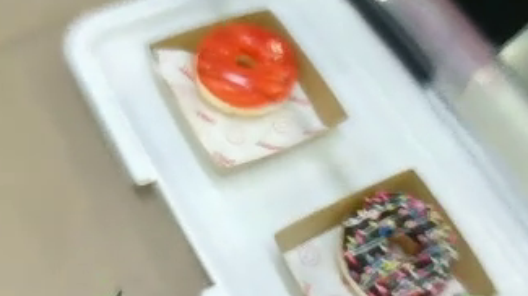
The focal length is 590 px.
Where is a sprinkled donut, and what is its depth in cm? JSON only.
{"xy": [398, 243], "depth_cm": 45.0}
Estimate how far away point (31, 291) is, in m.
0.413
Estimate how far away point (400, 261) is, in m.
0.444
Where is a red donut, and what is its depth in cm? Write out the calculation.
Location: (247, 72)
Endpoints: (195, 69), (296, 69)
Size in the image = 296 - 195 = 101 px
True size ≈ 8.9 cm
Depth = focal length · true size / size in the image = 590 · 8.9 / 101 = 52.0 cm
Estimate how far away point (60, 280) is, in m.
0.423
